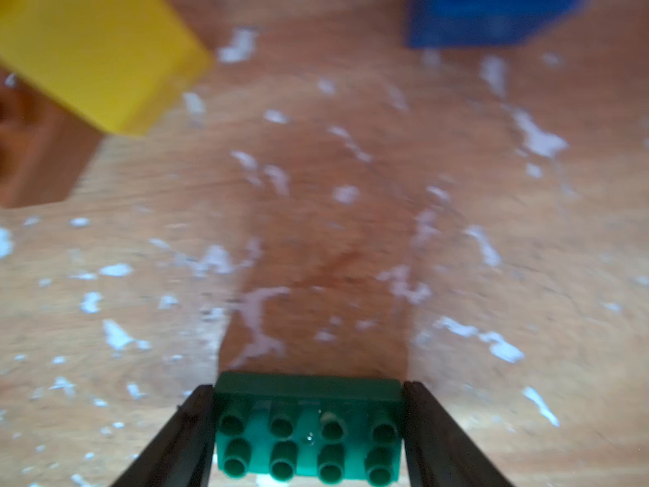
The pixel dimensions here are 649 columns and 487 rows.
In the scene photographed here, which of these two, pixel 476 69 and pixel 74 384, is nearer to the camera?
pixel 476 69

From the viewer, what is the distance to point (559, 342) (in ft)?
0.33

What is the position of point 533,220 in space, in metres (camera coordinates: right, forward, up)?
(0.065, 0.091, 0.007)

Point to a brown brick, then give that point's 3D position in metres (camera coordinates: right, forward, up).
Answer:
(5, 138), at (-0.079, 0.064, 0.024)

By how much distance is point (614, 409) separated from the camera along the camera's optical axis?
0.11 meters

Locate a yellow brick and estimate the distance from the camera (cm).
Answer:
[91,60], 5.9 cm

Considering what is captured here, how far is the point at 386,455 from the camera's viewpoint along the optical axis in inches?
3.74

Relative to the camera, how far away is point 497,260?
0.308 ft

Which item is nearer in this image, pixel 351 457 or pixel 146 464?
pixel 146 464

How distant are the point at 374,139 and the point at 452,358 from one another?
0.07m

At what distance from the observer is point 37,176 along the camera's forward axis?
71 mm

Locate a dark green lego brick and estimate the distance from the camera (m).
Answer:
(308, 428), 0.094 m

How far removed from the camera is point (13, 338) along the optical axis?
99 mm

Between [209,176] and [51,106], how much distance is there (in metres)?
0.04

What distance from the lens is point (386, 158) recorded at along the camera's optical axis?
8.6 centimetres

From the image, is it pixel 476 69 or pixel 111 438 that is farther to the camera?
pixel 111 438

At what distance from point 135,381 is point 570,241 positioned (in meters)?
0.16

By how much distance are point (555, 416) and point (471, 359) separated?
0.04 m

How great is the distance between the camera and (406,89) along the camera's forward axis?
81 millimetres

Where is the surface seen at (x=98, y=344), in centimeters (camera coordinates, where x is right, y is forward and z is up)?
(-8.4, 9.9, -3.5)
